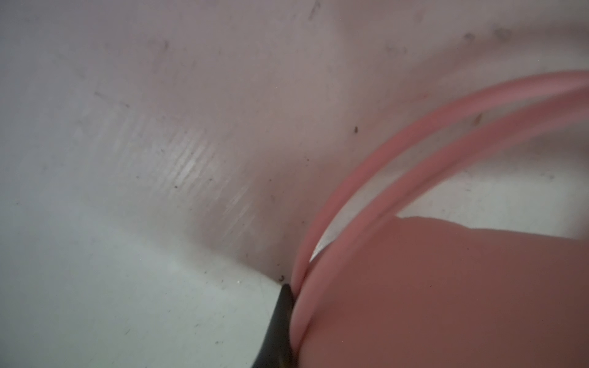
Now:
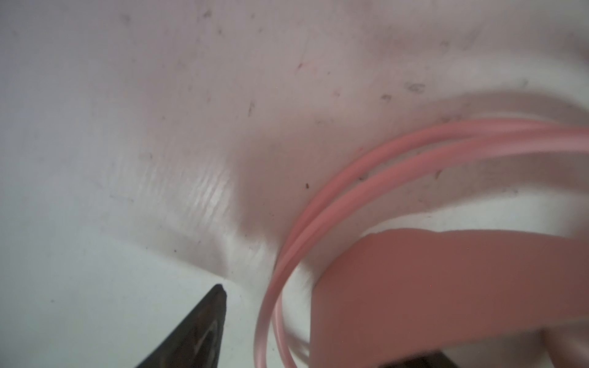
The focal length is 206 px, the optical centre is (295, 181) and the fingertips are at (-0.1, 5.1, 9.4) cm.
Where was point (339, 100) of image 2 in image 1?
[420, 26]
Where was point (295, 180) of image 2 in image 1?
[344, 120]
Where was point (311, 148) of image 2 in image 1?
[373, 82]
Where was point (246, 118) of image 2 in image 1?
[305, 21]
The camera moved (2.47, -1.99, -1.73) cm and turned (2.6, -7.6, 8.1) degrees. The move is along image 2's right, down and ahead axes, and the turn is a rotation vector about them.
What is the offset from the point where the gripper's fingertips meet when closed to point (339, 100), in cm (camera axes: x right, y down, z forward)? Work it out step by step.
Match in image 1: (420, 26)
Lens distortion: small
With the camera's turn undone = (420, 26) rotated by (-2.6, 7.6, -8.1) degrees = (431, 9)
Disparity in x = 431 - 339 = 92 px
Pixels from centre = 431 - 295 = 136 px
Depth = (focal length * move right - pixels from centre * move ahead) / disparity = (206 * 2.47 - 136 * (-1.73)) / 92 = (508.82 - (-235.28)) / 92 = 744.1 / 92 = 8.1 cm
Right of the camera ~ 1.7 cm
Down from the camera ~ -2.9 cm
From the fingertips = (right, down, depth) - fingertips = (1.7, -2.9, 8.1) - (-0.1, 5.1, 9.4) = (1.8, -8.0, -1.3) cm
Between the fingers? no
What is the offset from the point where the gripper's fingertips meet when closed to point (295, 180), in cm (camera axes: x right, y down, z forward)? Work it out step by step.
Match in image 1: (344, 120)
Lens distortion: small
With the camera's turn undone = (344, 120) rotated by (-2.6, 7.6, -8.1) degrees = (364, 120)
Disparity in x = 364 - 295 = 69 px
Pixels from centre = 364 - 295 = 69 px
Depth = (focal length * move right - pixels from centre * move ahead) / disparity = (206 * 2.47 - 69 * (-1.73)) / 69 = (508.82 - (-119.37)) / 69 = 628.19 / 69 = 9.1 cm
Right of the camera = (x - centre x) * depth / focal length = (295 - 295) * 9.1 / 206 = 0.0 cm
Down from the camera = (y - centre y) * depth / focal length = (180 - 181) * 9.1 / 206 = 0.0 cm
From the fingertips = (right, down, depth) - fingertips = (0.0, 0.0, 9.1) - (-0.1, 5.1, 9.4) = (0.1, -5.1, -0.3) cm
Between the fingers? no
